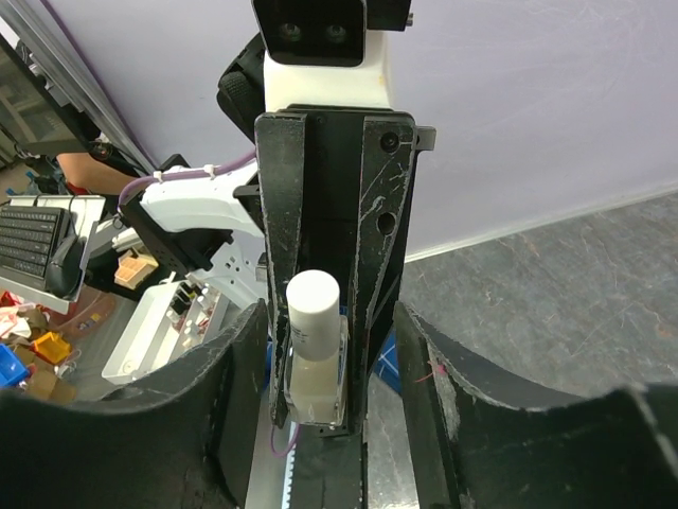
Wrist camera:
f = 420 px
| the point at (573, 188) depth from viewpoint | 792 mm |
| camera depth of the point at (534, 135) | 729 mm |
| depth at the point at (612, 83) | 661 mm |
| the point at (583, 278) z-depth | 676 mm |
